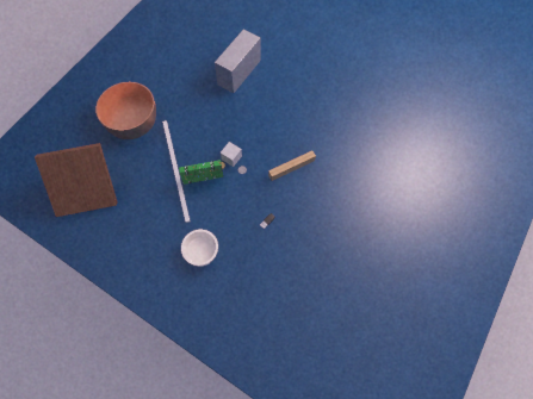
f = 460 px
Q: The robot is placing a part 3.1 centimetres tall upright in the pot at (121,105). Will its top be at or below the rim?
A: Yep
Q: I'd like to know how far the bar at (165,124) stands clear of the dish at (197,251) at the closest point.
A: 3.4 centimetres
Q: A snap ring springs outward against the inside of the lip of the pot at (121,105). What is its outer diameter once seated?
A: 12.9 centimetres
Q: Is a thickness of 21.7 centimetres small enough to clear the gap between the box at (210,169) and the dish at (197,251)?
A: Nope
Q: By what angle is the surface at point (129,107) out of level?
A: 0 degrees
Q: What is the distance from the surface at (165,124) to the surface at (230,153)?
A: 18.6 centimetres
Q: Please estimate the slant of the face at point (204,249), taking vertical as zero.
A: 90 degrees
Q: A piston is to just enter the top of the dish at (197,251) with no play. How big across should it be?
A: 6.6 centimetres
